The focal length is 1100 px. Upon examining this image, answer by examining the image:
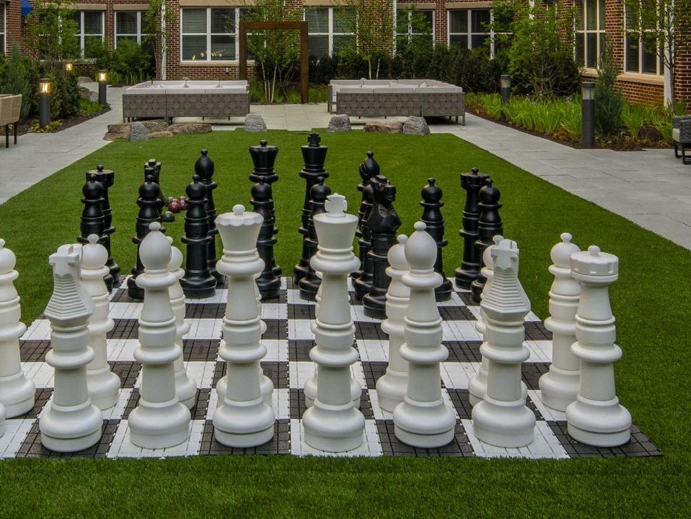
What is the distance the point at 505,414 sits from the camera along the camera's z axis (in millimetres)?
3632

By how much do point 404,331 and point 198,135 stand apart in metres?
14.9

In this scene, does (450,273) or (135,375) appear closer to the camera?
(135,375)

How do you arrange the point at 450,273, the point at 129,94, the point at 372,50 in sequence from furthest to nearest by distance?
the point at 372,50, the point at 129,94, the point at 450,273

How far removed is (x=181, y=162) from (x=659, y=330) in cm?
943

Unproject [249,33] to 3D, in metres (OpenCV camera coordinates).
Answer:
(-2.80, -6.56, 31.86)

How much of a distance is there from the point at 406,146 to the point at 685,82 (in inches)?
246

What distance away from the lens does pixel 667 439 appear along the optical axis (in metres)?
3.79

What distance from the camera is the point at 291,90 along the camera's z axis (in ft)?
104

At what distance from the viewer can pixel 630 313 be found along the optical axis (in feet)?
19.0

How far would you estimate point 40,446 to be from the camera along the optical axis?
3547mm

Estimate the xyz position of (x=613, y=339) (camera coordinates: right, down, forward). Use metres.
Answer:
(0.86, 0.26, 3.63)

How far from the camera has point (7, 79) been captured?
20.2 meters

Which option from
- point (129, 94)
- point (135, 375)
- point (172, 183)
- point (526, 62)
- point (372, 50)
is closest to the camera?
point (135, 375)

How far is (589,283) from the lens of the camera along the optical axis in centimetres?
362

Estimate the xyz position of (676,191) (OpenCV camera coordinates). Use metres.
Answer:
(3.28, -0.68, 11.25)

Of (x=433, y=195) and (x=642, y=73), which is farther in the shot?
(x=642, y=73)

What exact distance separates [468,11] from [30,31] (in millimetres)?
15680

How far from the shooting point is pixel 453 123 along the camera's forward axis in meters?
21.6

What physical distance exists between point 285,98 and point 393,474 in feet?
88.0

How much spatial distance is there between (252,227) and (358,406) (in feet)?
2.34

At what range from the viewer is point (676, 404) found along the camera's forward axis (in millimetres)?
4187
